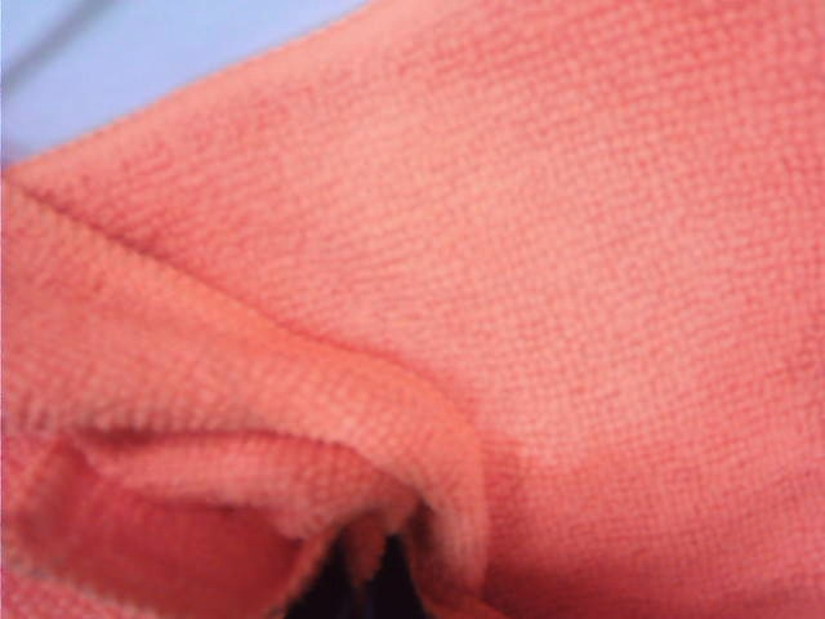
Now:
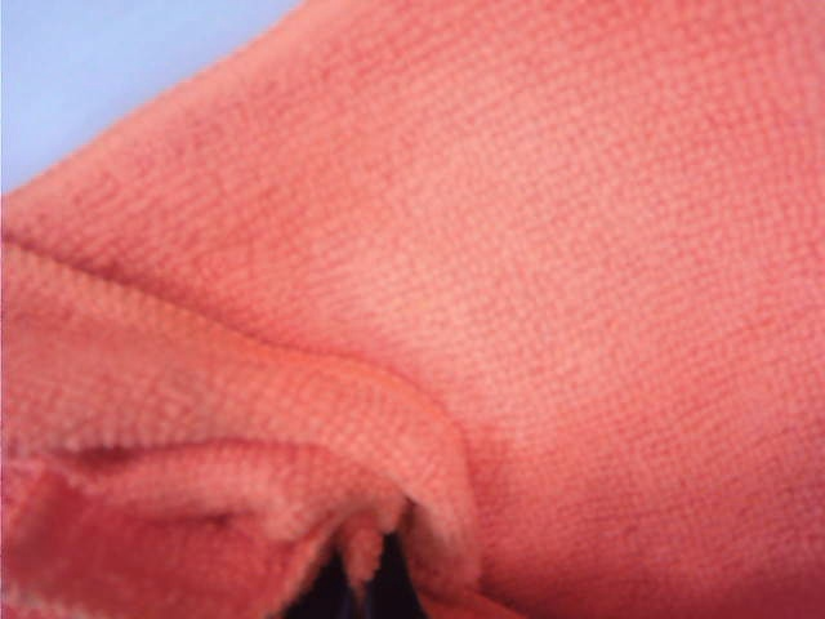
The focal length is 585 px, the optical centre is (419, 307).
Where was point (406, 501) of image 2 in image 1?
moved
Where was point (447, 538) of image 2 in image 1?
moved
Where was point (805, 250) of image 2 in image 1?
out of view
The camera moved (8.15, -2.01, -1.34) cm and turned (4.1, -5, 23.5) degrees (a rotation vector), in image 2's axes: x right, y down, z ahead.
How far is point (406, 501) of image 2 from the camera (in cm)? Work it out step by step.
Match in image 1: it moved, so can't triangulate
Estimated depth ≈ 9.2 cm
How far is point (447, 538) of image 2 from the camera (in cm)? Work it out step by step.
Match in image 1: it moved, so can't triangulate
Estimated depth ≈ 9.2 cm
